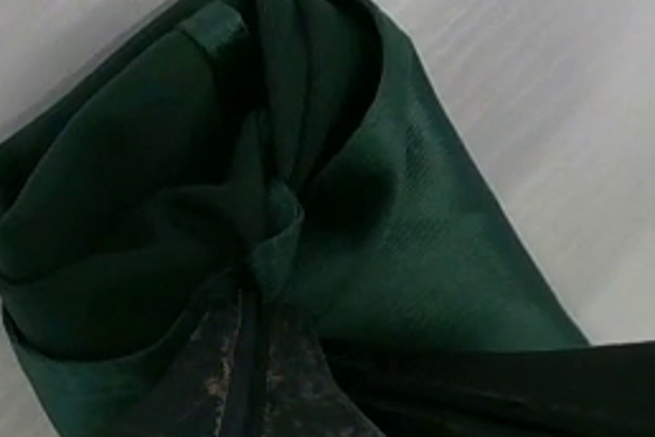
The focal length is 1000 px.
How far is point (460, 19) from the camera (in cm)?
19.7
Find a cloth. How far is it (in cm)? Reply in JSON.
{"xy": [267, 143], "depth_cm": 15.4}
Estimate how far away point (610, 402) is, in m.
0.116
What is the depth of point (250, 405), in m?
0.100
